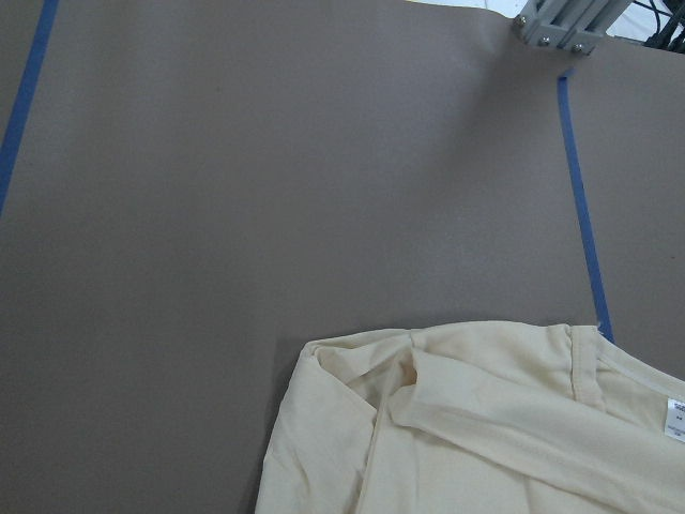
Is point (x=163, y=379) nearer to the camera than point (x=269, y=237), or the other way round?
point (x=163, y=379)

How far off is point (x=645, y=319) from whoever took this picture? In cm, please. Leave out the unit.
35.4

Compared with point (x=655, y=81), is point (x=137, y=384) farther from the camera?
No.

